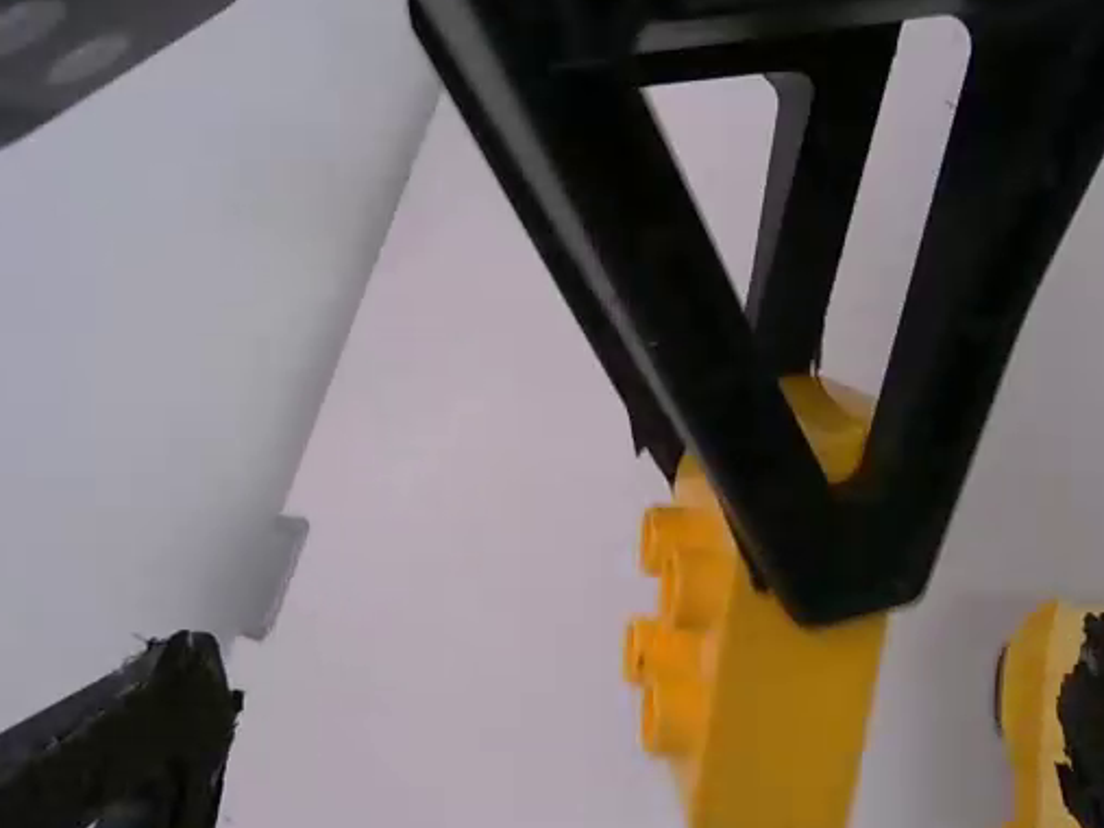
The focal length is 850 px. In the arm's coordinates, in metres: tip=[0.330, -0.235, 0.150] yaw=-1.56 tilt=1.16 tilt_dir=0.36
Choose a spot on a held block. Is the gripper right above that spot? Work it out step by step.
Held block: pixel (793, 739)
Going straight down, the gripper lands at: (684, 698)
Gap right in the image ≈ 0.011 m
Gap up in the image ≈ -0.005 m
Image right, in the arm's axes = (cos(yaw), sin(yaw)) = (cos(-1.56), sin(-1.56)) = (0.011, -1.000)
Image up, in the arm's axes = (-sin(yaw), cos(yaw)) = (1.000, 0.011)
Move = gap right * image right + gap up * image up = 0.011 * (0.011, -1.000) + (-0.005) * (1.000, 0.011) = (-0.005, -0.011) m
New position = tip + move = (0.330, -0.235) + (-0.005, -0.011) = (0.325, -0.246) m
Length of the move = sqrt((-0.005)^2 + (-0.011)^2) = 0.012 m
Lined up (within 0.02 m)? 0.012 < 0.02, so yes
